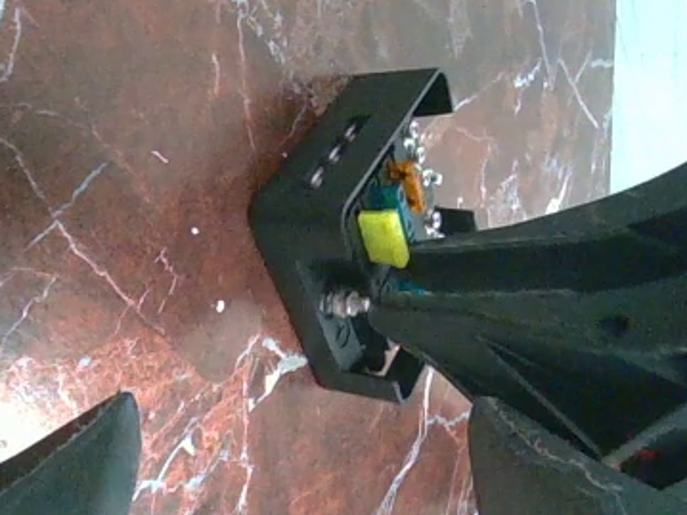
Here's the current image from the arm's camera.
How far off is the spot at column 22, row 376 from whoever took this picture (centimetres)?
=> 15.6 cm
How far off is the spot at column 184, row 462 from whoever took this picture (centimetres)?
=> 20.4 cm
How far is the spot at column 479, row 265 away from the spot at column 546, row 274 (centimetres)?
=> 2.0 cm
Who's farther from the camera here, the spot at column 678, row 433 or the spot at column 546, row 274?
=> the spot at column 546, row 274
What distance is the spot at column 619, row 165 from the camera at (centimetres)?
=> 73.5 cm
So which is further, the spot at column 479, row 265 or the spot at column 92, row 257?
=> the spot at column 479, row 265
